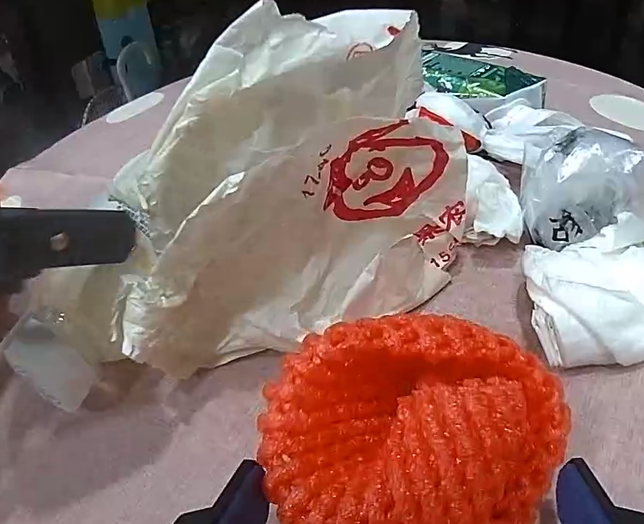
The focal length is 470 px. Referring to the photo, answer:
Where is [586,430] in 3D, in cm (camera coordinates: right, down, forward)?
(8.8, 5.5, 13.3)

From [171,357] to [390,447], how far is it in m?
0.088

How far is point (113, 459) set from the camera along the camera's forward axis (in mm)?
161

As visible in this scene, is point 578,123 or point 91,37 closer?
point 578,123

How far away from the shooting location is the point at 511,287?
0.188 m

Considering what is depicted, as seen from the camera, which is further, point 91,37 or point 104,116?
point 91,37

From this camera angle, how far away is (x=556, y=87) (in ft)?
1.162

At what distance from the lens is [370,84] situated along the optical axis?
0.131 meters

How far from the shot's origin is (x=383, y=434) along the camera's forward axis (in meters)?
0.110

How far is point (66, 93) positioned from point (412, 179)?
0.999 meters

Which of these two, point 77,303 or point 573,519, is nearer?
point 573,519

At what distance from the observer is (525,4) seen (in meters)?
1.028

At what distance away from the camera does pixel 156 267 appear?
131 millimetres

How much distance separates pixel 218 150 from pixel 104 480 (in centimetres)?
12.7

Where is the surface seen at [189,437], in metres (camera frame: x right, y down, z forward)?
(-0.051, 0.062, 0.162)

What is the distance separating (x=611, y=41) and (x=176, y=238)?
1313 millimetres

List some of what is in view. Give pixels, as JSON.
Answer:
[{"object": "orange foam fruit net", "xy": [409, 458]}]

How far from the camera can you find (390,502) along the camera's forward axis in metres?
0.097
